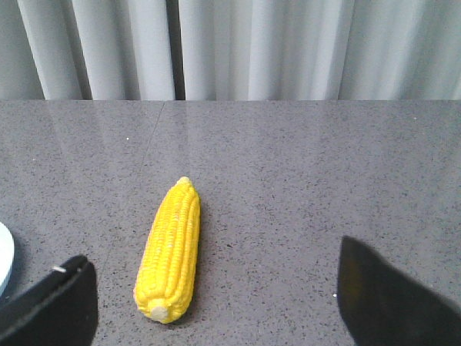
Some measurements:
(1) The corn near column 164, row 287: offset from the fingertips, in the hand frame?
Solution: left 42 mm; down 117 mm; forward 153 mm
